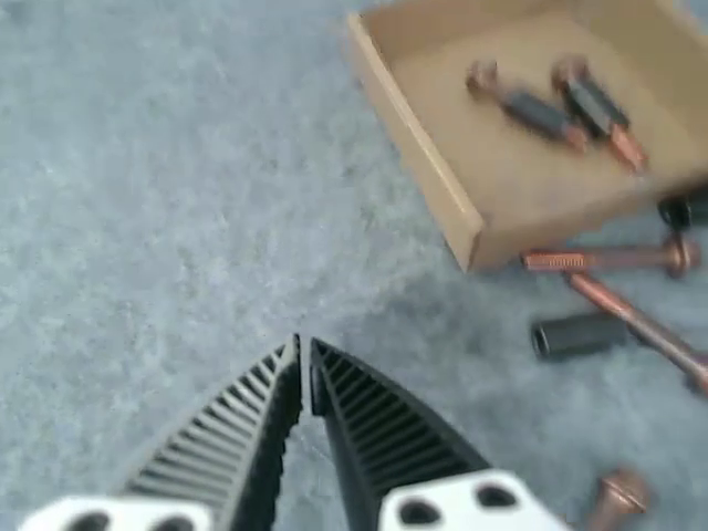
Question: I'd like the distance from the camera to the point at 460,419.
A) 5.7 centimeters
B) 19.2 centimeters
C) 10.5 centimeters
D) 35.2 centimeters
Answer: B

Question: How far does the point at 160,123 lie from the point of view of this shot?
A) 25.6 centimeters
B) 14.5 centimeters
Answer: A

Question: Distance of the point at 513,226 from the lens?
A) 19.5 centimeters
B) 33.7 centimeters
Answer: A

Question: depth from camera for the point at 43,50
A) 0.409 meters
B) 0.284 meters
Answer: B

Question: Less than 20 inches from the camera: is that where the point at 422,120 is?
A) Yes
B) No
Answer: A

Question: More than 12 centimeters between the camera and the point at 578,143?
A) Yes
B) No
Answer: A

